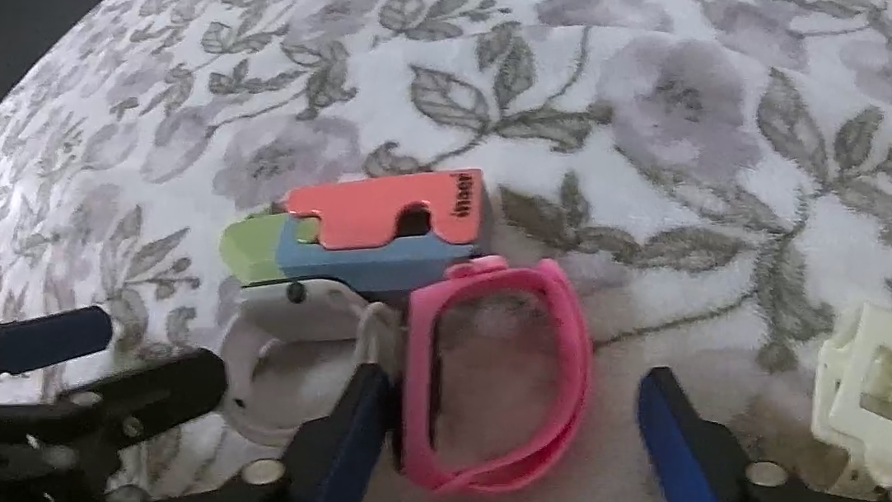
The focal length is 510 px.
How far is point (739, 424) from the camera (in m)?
0.123
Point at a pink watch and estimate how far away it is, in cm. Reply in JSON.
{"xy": [475, 278], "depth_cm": 13.0}
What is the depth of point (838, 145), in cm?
16.8
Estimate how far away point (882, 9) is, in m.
0.217
